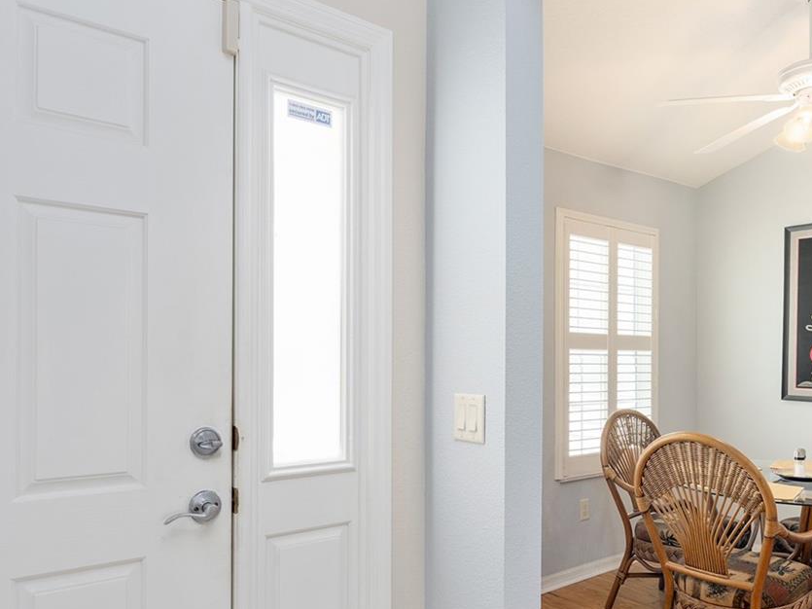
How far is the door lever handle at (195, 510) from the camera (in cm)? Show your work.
Edges: (166, 525), (208, 489)
Real span ≈ 11.8 cm
Span in pixels = √((208 - 166)² + (525 - 489)²) = 55 px
Focal length ≈ 650 px
Depth = focal length · real span / span in pixels = 650 · 11.8 / 55 = 139.5 cm
